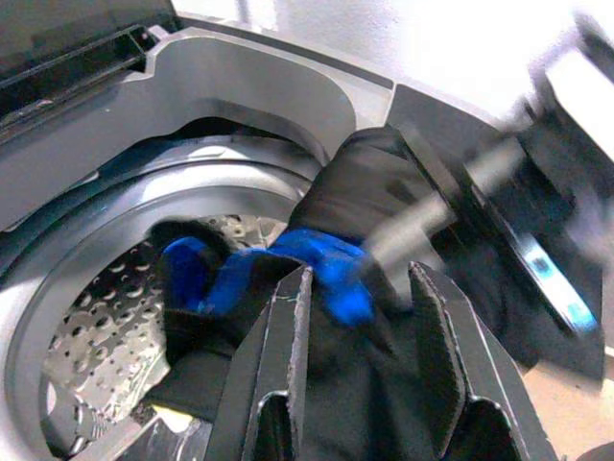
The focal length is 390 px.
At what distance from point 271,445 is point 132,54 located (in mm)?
428

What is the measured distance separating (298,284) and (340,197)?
0.538 feet

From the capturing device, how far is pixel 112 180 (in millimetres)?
453

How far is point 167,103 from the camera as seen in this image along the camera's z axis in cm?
42.2

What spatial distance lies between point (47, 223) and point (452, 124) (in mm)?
411

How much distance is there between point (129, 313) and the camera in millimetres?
575

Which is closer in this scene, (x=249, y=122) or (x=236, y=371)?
(x=236, y=371)

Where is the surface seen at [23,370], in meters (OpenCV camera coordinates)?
(-0.279, 0.139, 0.377)

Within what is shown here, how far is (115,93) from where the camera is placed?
383 millimetres

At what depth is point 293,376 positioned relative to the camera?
7.2 centimetres

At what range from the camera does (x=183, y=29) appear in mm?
419

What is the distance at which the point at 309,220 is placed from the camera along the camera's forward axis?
0.250 metres

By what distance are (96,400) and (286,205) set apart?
1.212ft

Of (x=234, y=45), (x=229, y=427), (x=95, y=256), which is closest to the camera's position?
(x=229, y=427)

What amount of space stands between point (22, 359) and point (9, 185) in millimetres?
173

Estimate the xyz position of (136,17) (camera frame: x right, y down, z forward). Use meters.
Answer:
(-0.178, -0.213, 0.397)

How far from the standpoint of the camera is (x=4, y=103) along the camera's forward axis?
324mm

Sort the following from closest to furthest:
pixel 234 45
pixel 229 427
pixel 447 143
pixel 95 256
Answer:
pixel 229 427 → pixel 447 143 → pixel 234 45 → pixel 95 256

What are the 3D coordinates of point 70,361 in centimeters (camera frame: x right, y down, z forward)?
(-30.4, 17.0, 49.1)

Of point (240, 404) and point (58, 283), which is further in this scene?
point (58, 283)

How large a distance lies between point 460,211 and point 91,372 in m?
0.548

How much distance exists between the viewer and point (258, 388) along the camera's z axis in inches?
2.71

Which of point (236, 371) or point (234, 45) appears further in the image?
point (234, 45)
